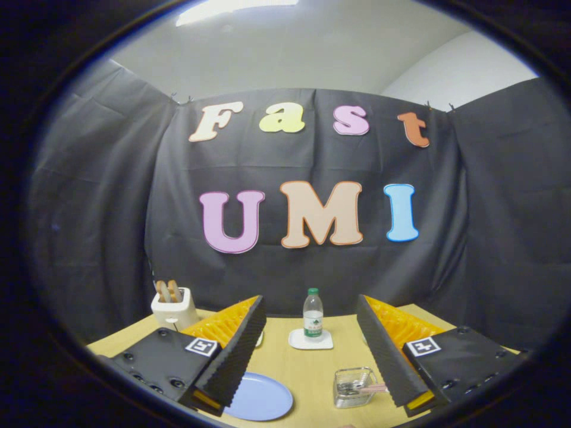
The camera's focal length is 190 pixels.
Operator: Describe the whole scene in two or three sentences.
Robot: A two-jawed gripper with black and orange fingers reaches over a light-coloured table holding a bottle, a blue oval plate, a clear square container and a white toaster-like item. Behind the table, colourful letters are fixed to a dark cloth backdrop. The view is wide and curved, with black around the edges.
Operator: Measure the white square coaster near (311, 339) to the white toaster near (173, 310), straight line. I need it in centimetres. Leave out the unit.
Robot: 42.3
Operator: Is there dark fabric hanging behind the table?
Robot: Yes, dark fabric hangs behind the table.
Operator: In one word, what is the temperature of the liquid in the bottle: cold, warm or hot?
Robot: Unknown; the photo can't show the temperature of the liquid.
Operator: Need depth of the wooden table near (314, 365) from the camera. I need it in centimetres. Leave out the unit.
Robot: 36.2
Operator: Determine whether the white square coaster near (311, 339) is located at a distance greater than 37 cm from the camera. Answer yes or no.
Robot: Yes
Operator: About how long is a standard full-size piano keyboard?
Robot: About 1.2 metres.
